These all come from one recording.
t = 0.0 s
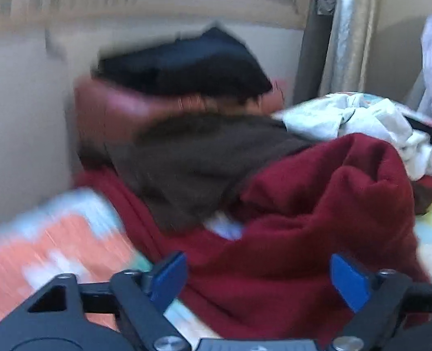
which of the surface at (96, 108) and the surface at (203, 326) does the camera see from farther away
The surface at (96, 108)
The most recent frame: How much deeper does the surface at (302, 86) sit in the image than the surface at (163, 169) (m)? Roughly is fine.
Approximately 0.92 m
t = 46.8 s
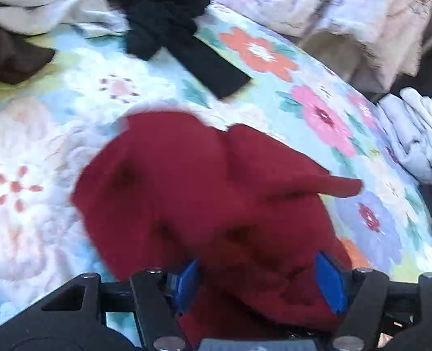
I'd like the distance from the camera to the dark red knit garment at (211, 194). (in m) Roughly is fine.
Approximately 0.16 m
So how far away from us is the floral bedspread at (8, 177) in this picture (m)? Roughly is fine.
Approximately 0.19 m
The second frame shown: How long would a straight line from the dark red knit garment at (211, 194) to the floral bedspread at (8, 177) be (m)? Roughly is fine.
Approximately 0.15 m
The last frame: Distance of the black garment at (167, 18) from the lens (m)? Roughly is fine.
Approximately 0.40 m
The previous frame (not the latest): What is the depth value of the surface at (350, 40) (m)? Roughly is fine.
Approximately 1.01 m
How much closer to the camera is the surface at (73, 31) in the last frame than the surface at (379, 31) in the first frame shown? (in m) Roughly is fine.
0.88 m
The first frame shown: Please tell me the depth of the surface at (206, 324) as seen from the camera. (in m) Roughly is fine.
Approximately 0.23 m
